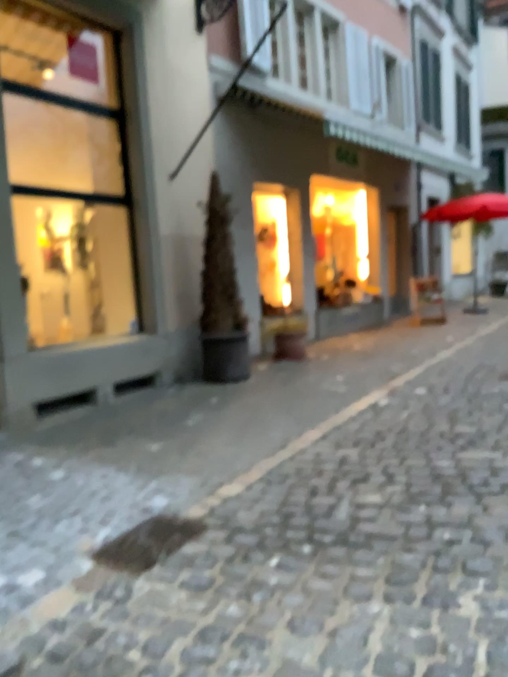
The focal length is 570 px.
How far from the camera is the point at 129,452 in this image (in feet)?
13.2

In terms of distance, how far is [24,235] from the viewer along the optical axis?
477 centimetres

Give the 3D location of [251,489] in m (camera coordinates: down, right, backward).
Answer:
(0.94, -0.01, -3.37)

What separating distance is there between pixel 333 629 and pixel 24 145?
14.4 feet

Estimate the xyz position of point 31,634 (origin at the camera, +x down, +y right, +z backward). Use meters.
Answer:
(1.16, -0.85, -2.16)

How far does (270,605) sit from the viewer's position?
7.22 feet

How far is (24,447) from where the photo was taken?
4.22 metres

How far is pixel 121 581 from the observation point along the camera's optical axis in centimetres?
245

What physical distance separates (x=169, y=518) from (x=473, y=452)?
1887 mm

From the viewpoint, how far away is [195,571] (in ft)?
8.20

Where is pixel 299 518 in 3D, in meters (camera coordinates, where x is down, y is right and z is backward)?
(0.97, 0.24, -2.93)

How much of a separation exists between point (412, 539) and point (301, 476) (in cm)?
102

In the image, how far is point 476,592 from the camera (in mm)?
2109

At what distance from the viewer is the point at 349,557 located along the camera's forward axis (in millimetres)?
2490

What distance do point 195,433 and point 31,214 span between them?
2.38 m

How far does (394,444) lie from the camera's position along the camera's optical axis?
3.86 m

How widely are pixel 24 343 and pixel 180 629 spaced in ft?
10.3

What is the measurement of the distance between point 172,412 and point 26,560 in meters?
2.36
